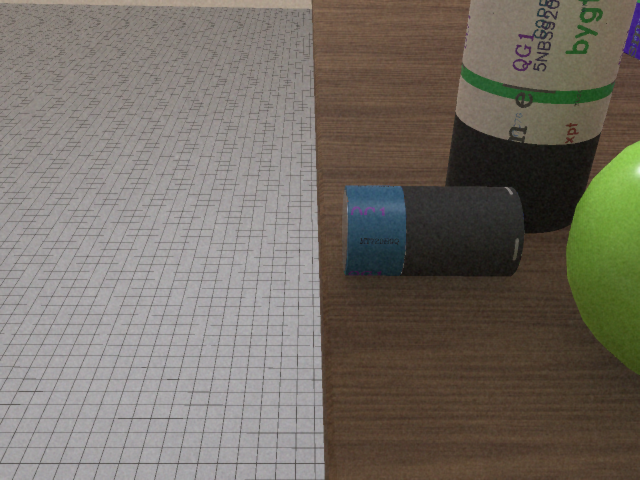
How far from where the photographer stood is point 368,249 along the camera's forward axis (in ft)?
0.725

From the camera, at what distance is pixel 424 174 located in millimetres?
314

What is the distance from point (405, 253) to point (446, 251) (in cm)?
1.4

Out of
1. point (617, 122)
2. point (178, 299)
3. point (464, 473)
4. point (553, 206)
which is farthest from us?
point (178, 299)

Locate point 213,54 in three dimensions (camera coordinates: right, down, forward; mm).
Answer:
(-591, -1029, 3574)

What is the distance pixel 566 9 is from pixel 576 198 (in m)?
0.081

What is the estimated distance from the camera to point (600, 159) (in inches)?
13.11

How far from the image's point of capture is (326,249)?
25.5 centimetres

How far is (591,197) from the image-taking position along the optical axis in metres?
0.185

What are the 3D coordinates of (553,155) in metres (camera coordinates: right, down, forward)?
(0.091, -0.033, 0.250)

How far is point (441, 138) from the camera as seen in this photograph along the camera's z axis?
0.352m

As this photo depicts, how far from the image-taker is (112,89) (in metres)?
3.056

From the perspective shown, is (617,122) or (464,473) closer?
(464,473)

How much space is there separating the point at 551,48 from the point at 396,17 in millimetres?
382

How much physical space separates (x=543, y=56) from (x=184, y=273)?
5.374 ft

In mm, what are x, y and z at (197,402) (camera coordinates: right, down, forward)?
(-264, 351, 1390)

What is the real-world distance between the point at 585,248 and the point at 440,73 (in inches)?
11.57

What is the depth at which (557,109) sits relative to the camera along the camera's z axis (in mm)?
240

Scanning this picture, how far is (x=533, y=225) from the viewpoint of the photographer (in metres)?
0.267

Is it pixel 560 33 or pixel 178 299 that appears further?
pixel 178 299

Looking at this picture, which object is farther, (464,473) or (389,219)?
(389,219)

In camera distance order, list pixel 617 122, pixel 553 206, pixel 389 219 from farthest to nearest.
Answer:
pixel 617 122, pixel 553 206, pixel 389 219

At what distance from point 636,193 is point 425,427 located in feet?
0.276
